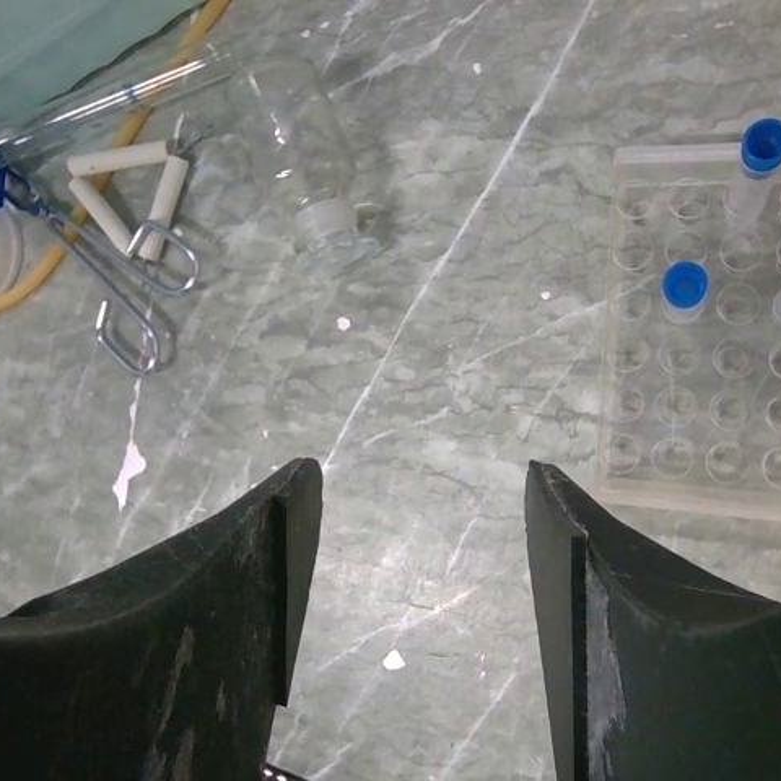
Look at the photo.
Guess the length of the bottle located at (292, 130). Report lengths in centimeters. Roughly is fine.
11 cm
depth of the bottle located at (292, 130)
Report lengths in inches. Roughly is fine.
13 in
